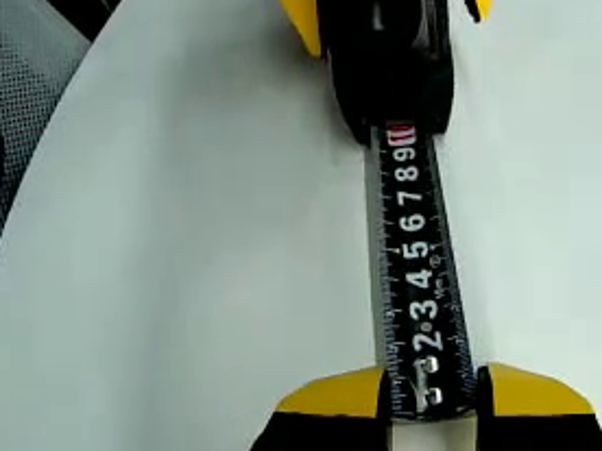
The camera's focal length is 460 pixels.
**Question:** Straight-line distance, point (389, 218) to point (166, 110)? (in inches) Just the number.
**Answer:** 6.1

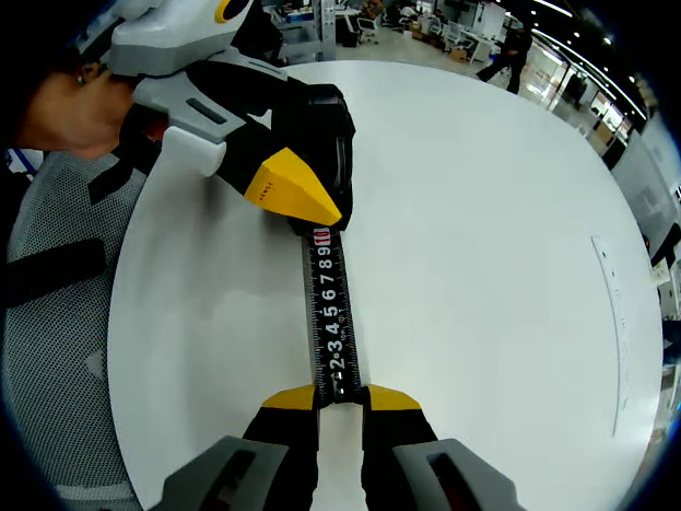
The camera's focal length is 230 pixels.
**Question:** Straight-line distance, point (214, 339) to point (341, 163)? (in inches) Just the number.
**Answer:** 5.7

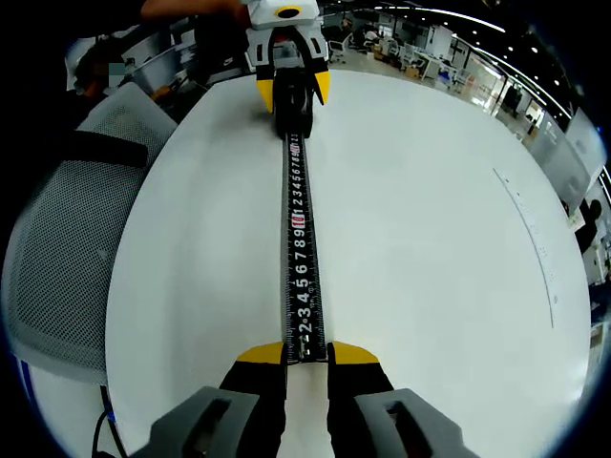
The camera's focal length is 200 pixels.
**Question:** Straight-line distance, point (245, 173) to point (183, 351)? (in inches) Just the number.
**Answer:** 7.4

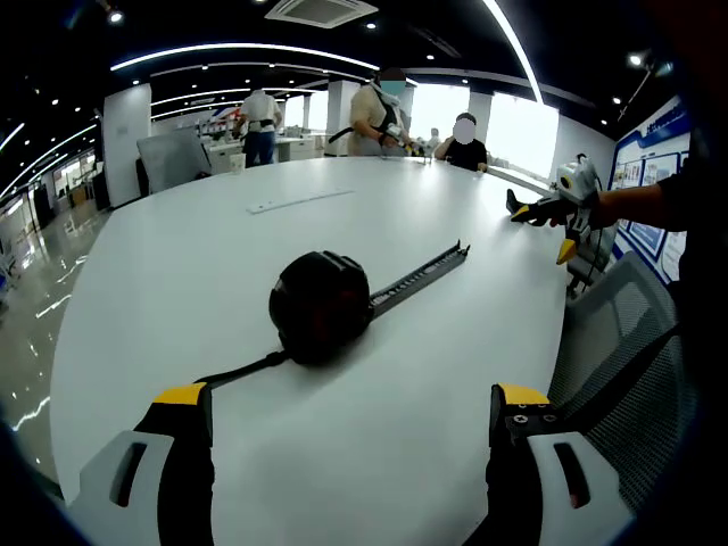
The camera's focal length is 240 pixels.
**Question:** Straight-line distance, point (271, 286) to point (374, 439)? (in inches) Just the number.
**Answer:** 8.9

